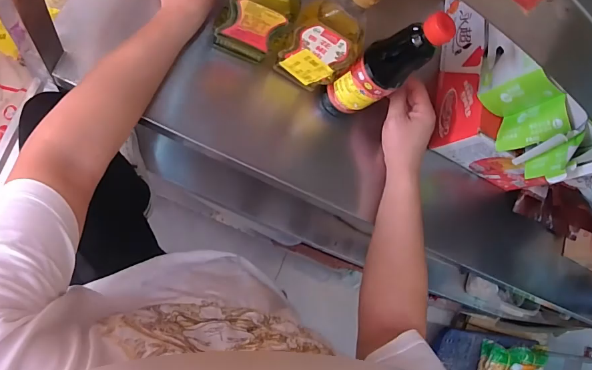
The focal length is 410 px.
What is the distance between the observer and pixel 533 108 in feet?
1.661

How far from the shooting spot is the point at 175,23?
1.409ft

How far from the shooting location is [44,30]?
0.364 metres

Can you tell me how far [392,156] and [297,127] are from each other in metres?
0.155

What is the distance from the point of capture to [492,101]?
0.526m

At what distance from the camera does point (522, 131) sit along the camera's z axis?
19.99 inches

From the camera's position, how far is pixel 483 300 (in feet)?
3.994

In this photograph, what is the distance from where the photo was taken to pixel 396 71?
453mm

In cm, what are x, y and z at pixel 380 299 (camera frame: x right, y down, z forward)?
(11.3, 14.7, 51.0)

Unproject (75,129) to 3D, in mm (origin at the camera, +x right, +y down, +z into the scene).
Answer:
(-207, -50, 346)

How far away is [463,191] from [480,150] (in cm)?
15.8

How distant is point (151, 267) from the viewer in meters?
0.545

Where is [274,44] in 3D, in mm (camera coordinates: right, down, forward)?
(-25, -189, 534)

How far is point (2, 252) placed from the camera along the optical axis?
0.769ft
